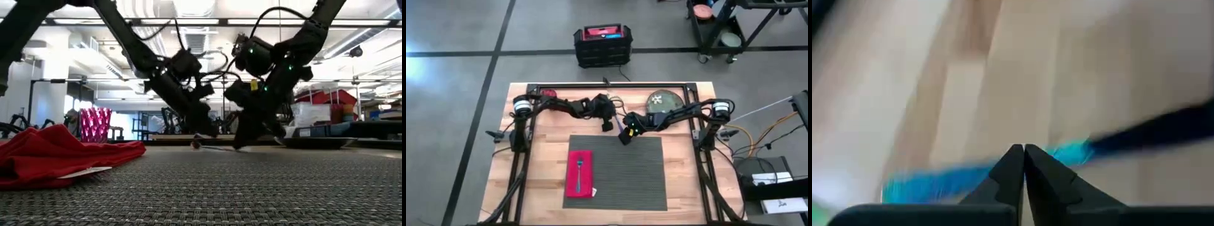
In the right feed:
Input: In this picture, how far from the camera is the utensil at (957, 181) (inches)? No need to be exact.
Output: 5 inches.
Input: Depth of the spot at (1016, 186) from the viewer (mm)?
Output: 67 millimeters.
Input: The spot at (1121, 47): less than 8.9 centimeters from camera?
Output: Nope.
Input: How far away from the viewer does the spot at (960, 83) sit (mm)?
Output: 153 millimeters.
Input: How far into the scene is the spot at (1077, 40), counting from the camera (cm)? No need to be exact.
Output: 16 centimeters.
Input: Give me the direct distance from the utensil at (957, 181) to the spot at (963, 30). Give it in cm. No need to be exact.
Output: 11 centimeters.
